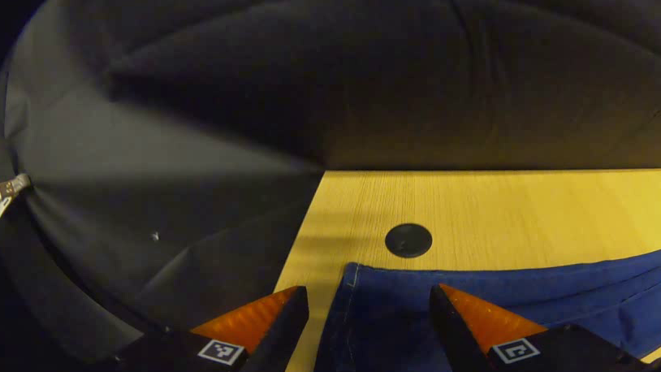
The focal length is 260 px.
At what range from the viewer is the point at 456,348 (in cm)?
8.5

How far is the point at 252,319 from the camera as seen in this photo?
0.341 ft

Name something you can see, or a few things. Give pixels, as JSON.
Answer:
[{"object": "round black grommet", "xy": [408, 240]}, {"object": "yellow wooden table", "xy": [515, 201]}]

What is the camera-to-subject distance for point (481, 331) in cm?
7.9

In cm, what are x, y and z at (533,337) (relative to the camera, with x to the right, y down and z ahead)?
(7.0, 6.6, 5.7)

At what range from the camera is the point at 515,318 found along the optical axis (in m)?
0.080

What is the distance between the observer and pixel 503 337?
0.069 metres

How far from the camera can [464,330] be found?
84 mm

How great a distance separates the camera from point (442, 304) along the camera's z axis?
115 millimetres

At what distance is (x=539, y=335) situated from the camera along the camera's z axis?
57mm
